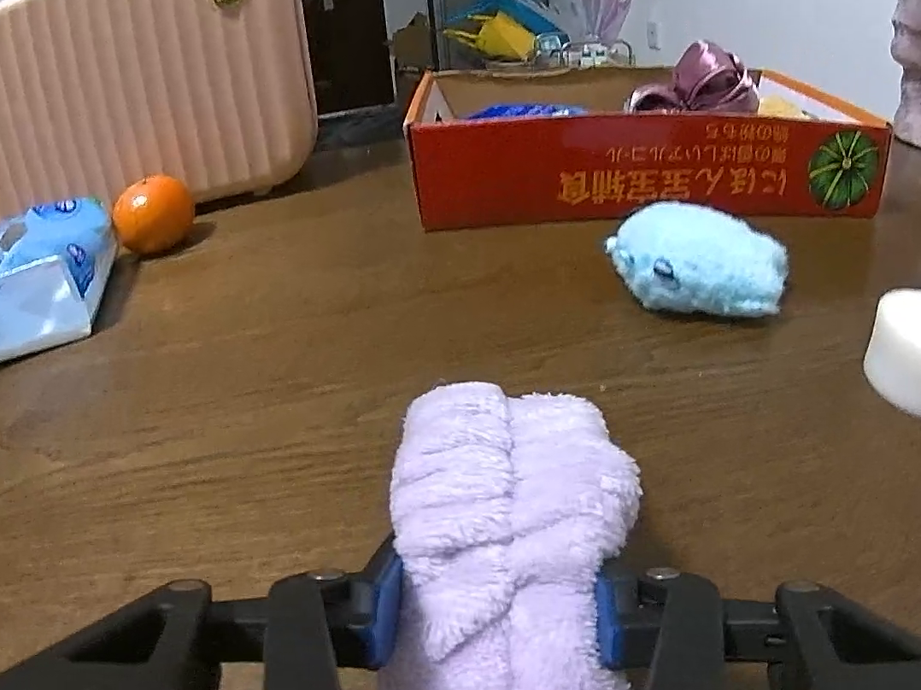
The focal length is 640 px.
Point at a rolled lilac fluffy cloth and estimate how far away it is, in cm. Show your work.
Location: (513, 495)
Edge pixels: (394, 549), (609, 559)
Apparent size = √((609 − 394)² + (559 − 549)²) = 215 px
True size ≈ 4.5 cm
Depth = focal length × true size / apparent size = 640 × 4.5 / 215 = 13.4 cm
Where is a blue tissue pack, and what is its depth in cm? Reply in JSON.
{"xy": [26, 282], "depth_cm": 29.1}
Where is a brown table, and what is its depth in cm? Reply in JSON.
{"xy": [202, 435], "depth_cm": 24.5}
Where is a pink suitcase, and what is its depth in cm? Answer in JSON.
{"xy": [142, 60], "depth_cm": 38.7}
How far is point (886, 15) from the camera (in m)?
0.800
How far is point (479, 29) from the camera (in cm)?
247.1
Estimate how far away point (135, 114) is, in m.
0.410
